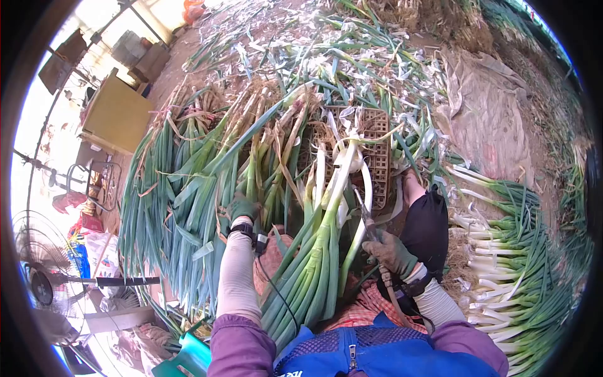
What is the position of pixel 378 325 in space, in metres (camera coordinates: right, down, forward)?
(0.136, 0.247, 0.282)

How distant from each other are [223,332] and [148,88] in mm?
2492

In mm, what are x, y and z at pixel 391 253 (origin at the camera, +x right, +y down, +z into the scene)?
(177, 123, 356)

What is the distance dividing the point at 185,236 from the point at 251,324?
0.505 meters

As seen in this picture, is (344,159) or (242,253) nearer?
(242,253)

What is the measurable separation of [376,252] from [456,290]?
534mm

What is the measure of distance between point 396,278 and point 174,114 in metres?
1.052

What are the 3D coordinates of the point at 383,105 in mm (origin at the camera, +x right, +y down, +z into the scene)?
(412, -465, 884)

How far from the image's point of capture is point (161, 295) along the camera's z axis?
2.990 ft

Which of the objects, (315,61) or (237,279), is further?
(315,61)

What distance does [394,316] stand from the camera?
0.373 m

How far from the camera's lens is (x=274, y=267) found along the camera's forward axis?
1.505ft

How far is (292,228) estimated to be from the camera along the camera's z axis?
0.673 m

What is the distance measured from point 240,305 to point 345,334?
0.188 m

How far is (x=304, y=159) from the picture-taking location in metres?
0.690

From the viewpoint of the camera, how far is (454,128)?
811mm

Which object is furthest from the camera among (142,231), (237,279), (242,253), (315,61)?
(315,61)

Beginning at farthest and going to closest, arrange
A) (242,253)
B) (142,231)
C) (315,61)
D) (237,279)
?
(315,61), (142,231), (242,253), (237,279)

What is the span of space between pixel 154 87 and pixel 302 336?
2.539 metres

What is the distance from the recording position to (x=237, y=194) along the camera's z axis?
0.597 meters

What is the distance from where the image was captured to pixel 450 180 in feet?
2.490

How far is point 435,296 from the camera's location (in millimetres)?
295
